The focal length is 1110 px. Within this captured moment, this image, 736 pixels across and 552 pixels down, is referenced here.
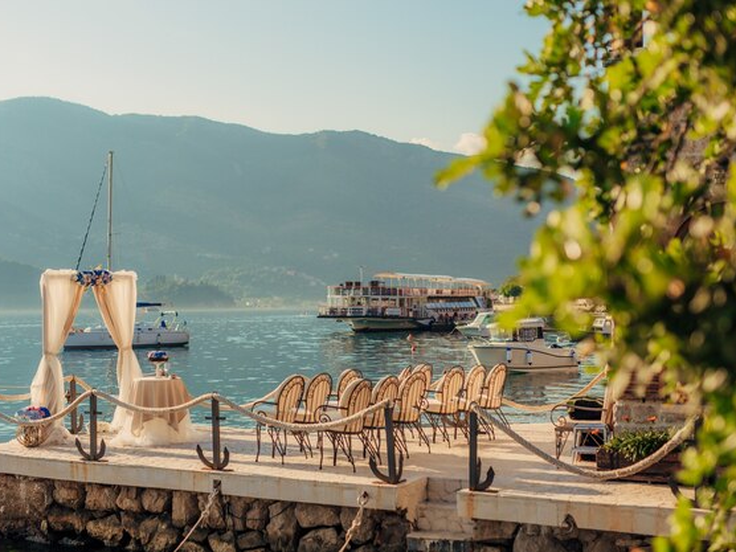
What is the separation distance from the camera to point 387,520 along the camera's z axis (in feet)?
38.0

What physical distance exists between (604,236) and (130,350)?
1448 centimetres

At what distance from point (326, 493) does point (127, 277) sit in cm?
626

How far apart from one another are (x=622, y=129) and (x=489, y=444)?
11.4m

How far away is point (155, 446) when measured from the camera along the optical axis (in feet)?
48.5

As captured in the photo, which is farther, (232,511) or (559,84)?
(232,511)

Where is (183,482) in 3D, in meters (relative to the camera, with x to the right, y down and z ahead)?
(-2.13, 2.38, 12.73)

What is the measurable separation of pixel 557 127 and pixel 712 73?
0.52m

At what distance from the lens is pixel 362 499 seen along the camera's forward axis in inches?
451

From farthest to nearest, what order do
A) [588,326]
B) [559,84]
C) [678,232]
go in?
1. [678,232]
2. [559,84]
3. [588,326]

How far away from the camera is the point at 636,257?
267 centimetres

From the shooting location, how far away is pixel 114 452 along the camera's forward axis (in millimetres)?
14352

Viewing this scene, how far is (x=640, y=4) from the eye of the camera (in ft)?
12.1

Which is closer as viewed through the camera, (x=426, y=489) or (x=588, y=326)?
(x=588, y=326)

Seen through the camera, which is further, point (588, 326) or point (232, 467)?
point (232, 467)

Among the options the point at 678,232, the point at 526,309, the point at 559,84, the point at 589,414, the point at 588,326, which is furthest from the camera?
the point at 589,414

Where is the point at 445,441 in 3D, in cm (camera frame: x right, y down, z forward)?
(106, 226, 1515)

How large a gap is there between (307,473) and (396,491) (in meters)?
1.43

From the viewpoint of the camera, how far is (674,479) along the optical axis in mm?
10849

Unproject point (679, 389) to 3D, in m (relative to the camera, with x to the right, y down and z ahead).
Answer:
(1.13, 0.41, 4.03)

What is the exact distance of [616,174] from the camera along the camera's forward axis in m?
3.66

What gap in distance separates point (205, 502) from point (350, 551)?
1974mm

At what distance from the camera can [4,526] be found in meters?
14.2
